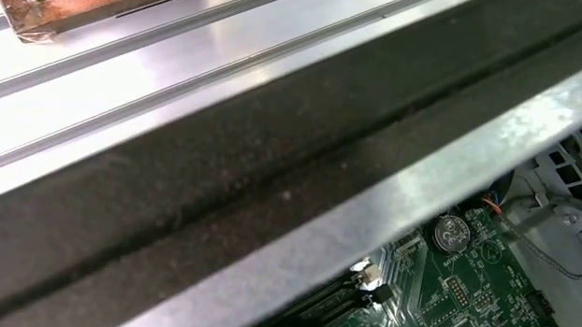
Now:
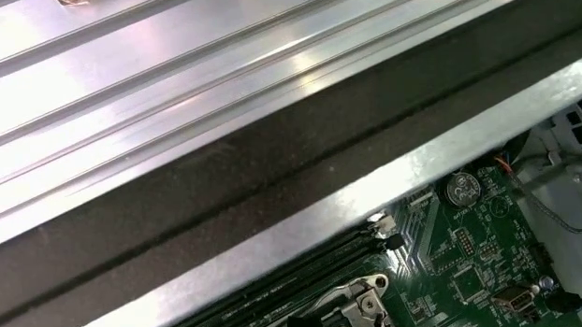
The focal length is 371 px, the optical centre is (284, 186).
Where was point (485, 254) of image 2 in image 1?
[480, 305]
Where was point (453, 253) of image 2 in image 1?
[446, 305]
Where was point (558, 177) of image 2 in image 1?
[547, 219]
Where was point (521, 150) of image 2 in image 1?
[507, 192]
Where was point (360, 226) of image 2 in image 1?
[342, 277]
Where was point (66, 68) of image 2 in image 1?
[22, 107]
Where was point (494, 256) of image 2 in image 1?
[490, 307]
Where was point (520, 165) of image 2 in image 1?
[508, 207]
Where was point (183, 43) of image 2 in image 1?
[152, 83]
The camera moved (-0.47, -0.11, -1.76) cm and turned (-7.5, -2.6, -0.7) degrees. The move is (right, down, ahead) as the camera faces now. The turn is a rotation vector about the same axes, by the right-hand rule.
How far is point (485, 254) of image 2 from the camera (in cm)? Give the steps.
In image 1: (480, 305)
Lens distortion: small
With the camera's turn undone = (480, 305) rotated by (7.5, 2.6, 0.7) degrees = (494, 258)
Shift in x = 494 − 485 = 9 px, too small to triangulate
Depth ≈ 21.0 cm
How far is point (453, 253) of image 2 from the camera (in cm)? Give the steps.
In image 1: (446, 305)
Lens distortion: small
With the camera's turn undone = (446, 305) rotated by (7.5, 2.6, 0.7) degrees = (460, 257)
Shift in x = 460 − 453 = 7 px, too small to triangulate
Depth ≈ 20.8 cm
